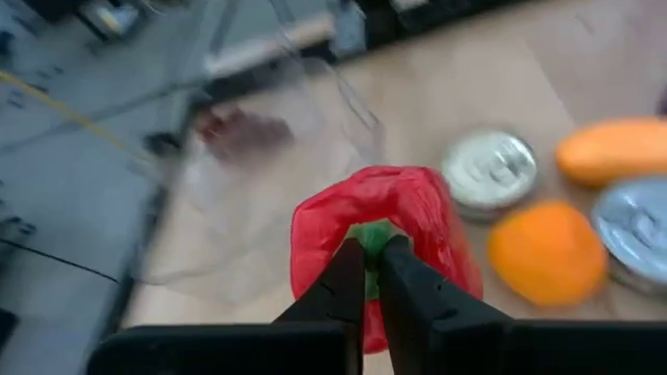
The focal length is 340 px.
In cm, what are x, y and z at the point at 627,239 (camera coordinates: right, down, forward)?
(20.5, 3.4, 23.5)

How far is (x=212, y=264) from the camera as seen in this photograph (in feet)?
1.345

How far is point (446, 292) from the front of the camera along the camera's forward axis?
0.224 feet

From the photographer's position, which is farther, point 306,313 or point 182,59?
point 182,59

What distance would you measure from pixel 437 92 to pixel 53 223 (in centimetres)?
264.2

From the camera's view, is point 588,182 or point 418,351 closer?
point 418,351

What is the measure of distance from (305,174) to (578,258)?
0.301 metres

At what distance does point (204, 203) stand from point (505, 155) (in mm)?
375

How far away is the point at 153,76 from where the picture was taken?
291.3cm

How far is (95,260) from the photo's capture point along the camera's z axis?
1792 millimetres

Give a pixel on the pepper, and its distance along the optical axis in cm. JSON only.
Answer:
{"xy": [388, 213], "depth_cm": 12.4}

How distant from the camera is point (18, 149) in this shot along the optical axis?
10.116 ft

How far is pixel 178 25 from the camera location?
3.387 meters

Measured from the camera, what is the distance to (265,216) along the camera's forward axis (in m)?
0.421

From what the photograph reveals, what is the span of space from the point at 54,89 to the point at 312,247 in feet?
15.914

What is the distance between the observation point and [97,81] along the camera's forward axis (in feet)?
10.988

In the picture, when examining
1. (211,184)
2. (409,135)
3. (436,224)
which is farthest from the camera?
(211,184)

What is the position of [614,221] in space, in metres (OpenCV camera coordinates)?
(0.203, 0.022, 0.244)
